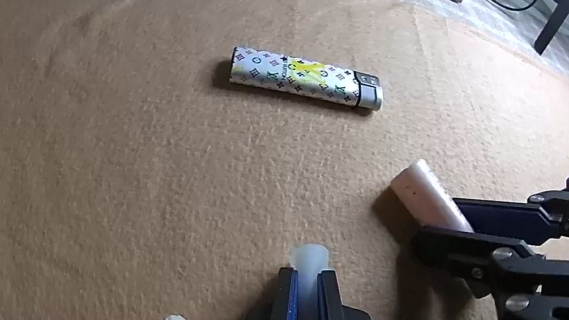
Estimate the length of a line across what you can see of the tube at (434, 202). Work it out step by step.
Real size ~ 2.0 cm
Edges: (413, 218), (448, 193)
Size in pixels = sqrt((448 - 413)**2 + (218 - 193)**2) = 43 px
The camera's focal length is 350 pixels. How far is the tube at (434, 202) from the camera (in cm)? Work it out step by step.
Depth = focal length * real size / size in pixels = 350 * 2.0 / 43 = 16.3 cm
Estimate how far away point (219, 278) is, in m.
0.127
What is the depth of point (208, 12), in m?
0.190
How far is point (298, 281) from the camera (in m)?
0.123
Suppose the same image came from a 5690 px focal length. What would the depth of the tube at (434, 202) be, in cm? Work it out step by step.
Depth = focal length * real size / size in pixels = 5690 * 2.0 / 43 = 264.7 cm
